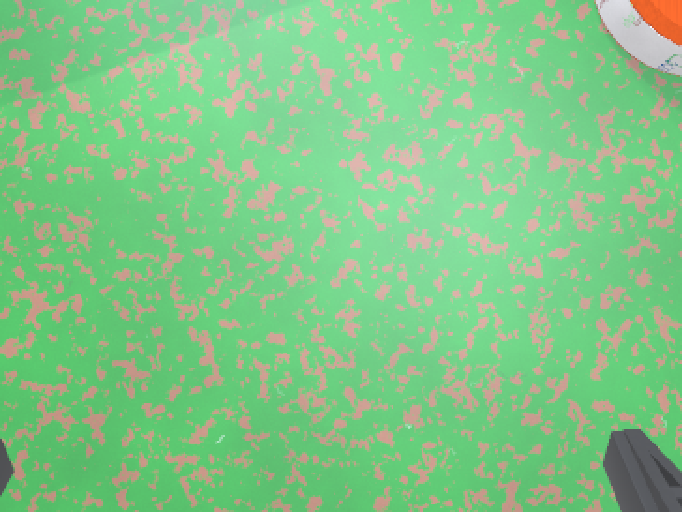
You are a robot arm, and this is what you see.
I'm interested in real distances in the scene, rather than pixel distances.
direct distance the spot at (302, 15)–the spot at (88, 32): 8.9 cm
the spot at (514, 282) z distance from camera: 28.7 cm
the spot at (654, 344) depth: 28.4 cm
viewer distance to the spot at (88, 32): 29.7 cm
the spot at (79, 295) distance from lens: 29.2 cm
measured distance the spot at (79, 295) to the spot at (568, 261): 20.6 cm
